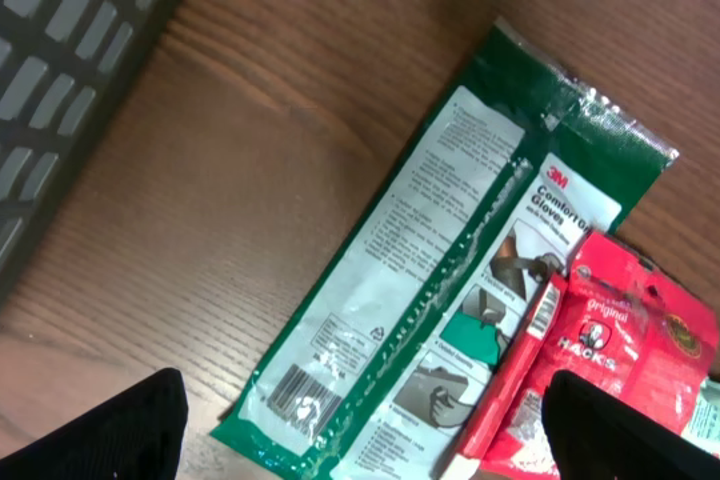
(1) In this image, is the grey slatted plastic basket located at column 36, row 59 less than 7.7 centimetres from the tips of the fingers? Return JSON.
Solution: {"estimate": false}
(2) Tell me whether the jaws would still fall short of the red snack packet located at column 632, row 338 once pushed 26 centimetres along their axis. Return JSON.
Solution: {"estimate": false}
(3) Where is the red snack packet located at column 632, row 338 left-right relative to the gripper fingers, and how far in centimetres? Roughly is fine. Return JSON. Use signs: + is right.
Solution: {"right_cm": 16}
